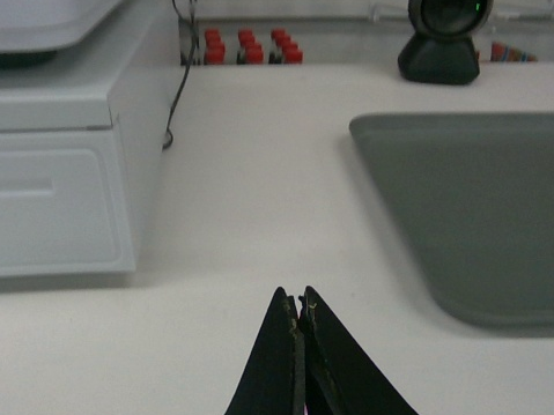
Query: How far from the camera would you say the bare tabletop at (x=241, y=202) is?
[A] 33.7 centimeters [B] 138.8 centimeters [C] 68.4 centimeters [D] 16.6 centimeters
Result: [A]
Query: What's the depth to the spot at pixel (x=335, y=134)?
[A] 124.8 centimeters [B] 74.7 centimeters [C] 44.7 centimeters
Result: [C]
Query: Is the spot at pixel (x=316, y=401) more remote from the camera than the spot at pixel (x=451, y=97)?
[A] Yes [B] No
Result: [B]
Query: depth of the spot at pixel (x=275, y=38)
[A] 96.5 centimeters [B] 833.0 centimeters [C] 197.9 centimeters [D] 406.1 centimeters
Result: [A]
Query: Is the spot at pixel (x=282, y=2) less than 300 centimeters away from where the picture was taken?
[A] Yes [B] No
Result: [A]
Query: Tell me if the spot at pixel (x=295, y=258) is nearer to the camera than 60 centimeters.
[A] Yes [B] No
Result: [A]
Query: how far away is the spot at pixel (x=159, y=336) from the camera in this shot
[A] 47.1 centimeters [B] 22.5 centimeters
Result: [B]
